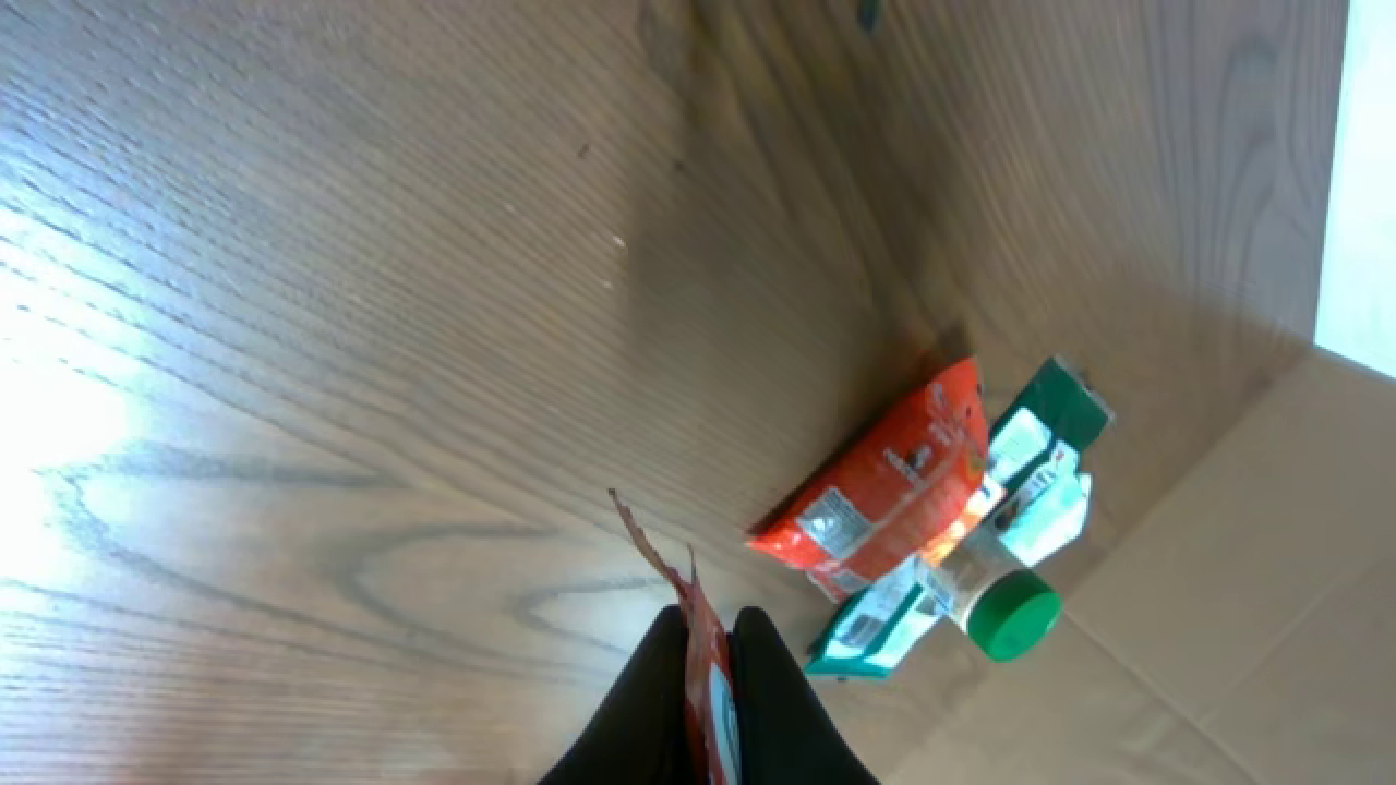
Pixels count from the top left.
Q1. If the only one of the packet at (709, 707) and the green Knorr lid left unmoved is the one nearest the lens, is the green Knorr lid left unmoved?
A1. no

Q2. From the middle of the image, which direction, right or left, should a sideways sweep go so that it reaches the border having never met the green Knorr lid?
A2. left

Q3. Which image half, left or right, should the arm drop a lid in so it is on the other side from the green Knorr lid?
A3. left

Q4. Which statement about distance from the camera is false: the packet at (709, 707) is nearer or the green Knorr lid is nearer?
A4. the green Knorr lid is nearer

